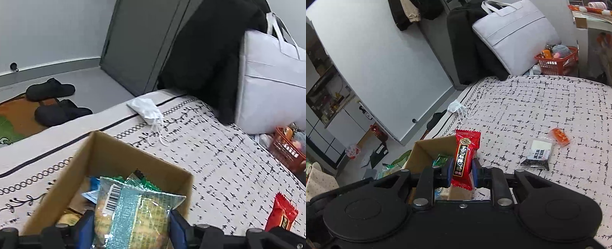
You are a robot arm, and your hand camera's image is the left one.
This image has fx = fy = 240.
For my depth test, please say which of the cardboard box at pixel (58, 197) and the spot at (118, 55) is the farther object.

spot at (118, 55)

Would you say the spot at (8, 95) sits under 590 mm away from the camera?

no

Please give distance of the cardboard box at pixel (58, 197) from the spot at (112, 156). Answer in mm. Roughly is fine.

102

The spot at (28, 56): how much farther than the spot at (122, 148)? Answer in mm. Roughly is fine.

875

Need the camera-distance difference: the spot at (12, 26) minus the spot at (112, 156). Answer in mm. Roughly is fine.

685

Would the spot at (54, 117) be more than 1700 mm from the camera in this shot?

no

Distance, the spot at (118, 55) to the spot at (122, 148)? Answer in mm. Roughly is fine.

1322

